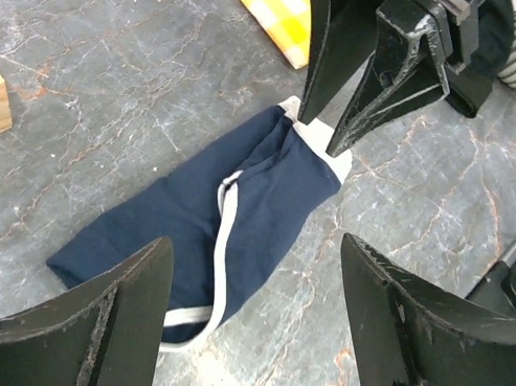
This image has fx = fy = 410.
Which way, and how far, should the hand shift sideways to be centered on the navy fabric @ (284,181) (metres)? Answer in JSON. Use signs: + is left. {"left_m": -0.018}
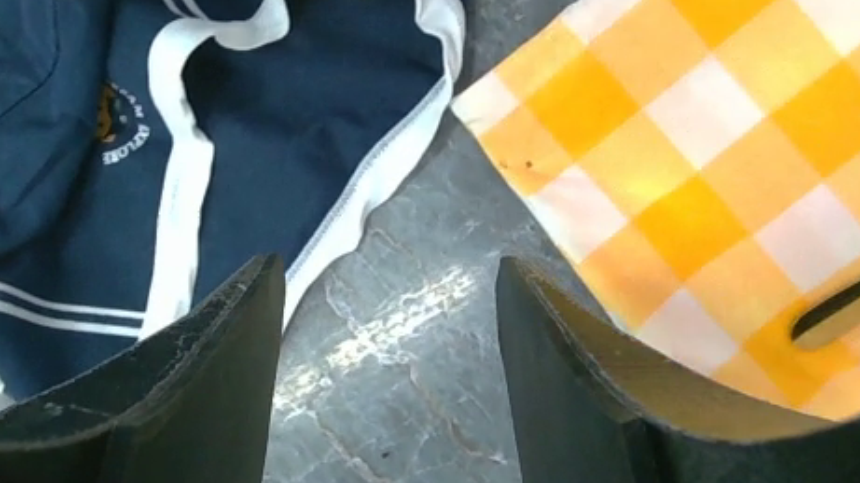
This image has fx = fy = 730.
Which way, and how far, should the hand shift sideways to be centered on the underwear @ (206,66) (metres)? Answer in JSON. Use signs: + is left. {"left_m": 0.064}
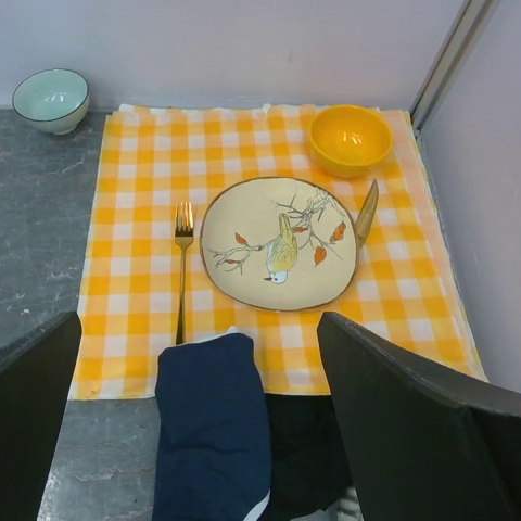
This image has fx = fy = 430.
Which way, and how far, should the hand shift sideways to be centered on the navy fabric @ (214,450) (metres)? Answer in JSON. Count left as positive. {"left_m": -0.012}
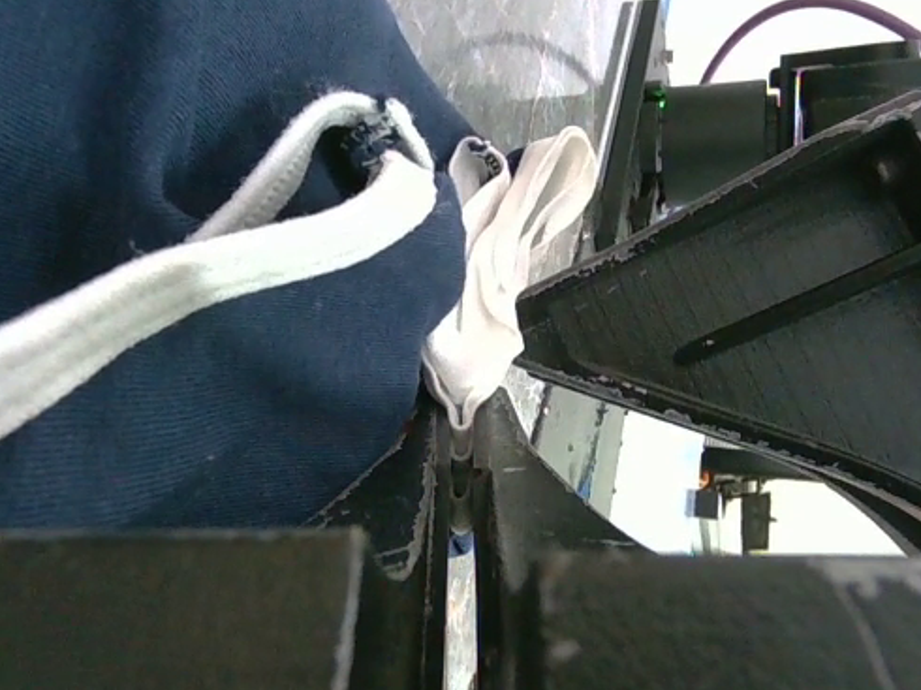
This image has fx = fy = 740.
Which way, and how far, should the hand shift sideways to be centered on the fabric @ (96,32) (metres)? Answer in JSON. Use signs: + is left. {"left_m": 0.038}
